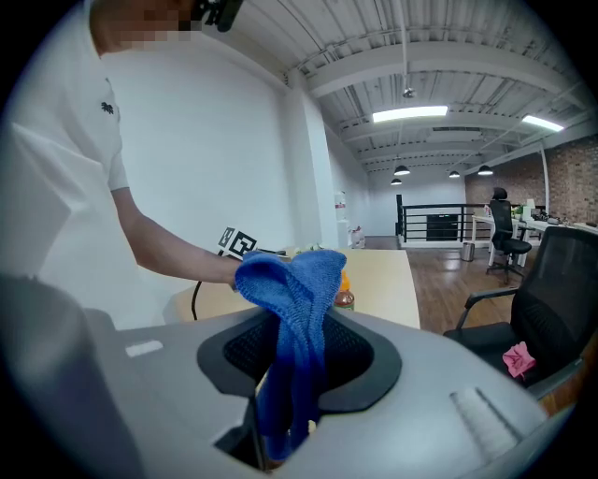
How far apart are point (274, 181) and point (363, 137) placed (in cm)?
288.6

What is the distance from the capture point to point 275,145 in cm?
123.4

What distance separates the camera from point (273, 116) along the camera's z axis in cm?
119.1

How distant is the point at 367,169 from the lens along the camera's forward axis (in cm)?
517.4

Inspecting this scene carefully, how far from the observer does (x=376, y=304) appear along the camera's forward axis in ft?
1.326

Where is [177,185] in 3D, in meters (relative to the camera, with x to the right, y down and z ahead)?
(-0.681, -0.281, 0.610)

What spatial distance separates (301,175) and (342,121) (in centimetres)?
232.1

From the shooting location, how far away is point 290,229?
56.41 inches

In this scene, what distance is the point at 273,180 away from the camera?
4.046ft

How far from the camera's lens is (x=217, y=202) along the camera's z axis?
0.819 meters

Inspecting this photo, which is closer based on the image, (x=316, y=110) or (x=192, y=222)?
(x=192, y=222)

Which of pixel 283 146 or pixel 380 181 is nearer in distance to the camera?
pixel 283 146

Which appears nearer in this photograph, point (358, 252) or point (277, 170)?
point (358, 252)

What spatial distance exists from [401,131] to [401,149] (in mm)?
1818

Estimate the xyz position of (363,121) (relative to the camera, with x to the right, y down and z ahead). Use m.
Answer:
(1.382, -2.578, 2.483)

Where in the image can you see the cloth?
(291, 281)

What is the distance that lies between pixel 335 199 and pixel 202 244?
6.123 feet

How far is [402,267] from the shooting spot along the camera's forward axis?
0.604 metres
